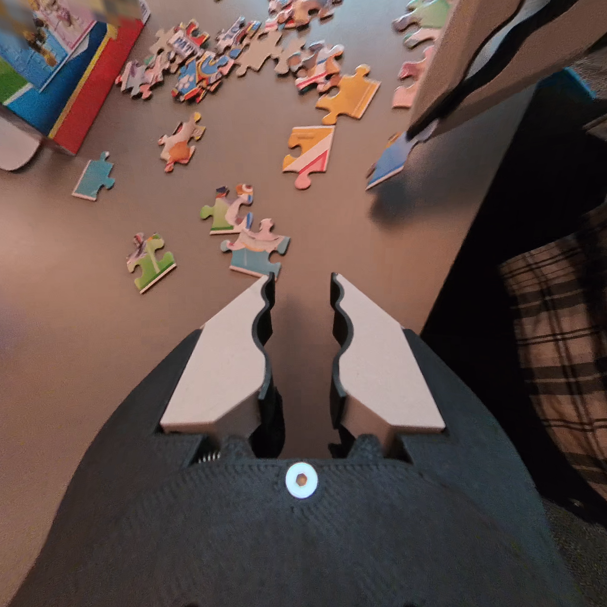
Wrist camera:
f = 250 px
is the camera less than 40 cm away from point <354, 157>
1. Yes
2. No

1

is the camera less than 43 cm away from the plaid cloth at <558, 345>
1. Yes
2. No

1

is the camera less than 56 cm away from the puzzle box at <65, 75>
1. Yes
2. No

1

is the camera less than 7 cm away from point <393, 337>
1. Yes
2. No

2

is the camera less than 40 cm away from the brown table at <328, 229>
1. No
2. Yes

2

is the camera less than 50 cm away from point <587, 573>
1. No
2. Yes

1

